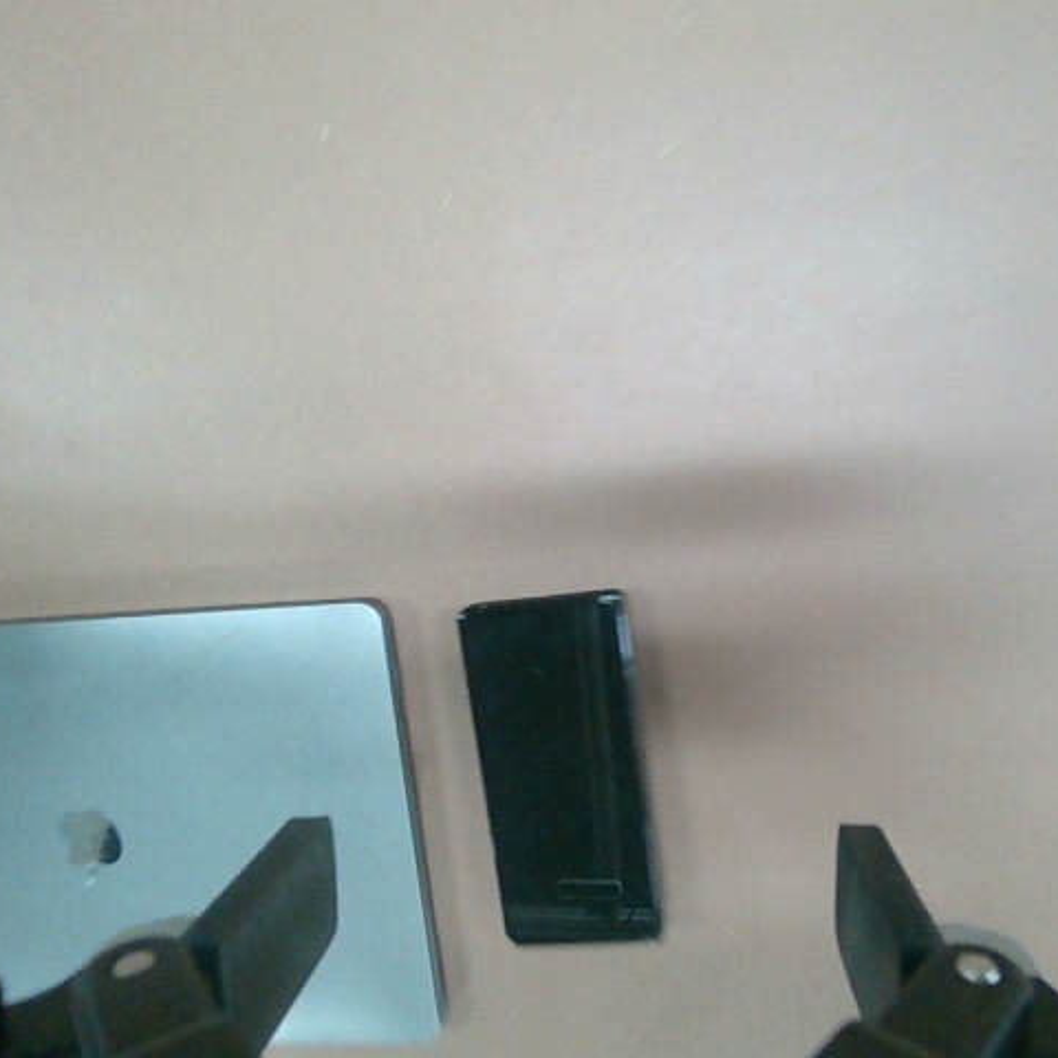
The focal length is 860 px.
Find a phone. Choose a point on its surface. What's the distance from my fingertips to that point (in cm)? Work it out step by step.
Where the fingertips would meet: pixel (595, 842), depth ≈ 16.4 cm
Phone: pixel (563, 761), depth ≈ 36.5 cm
Ahead = object depth - fingertip depth = 36.5 - 16.4 = 20.1 cm
Right of the fingertips ≈ -2.7 cm
Down from the fingertips ≈ 3.8 cm
Total distance = sqrt(ahead^2 + right^2 + down^2) = sqrt(20.1^2 + (-2.7)^2 + 3.8^2) = 20.6 cm
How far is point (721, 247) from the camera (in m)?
0.333
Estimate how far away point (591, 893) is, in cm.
37.3
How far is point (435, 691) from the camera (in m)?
0.374
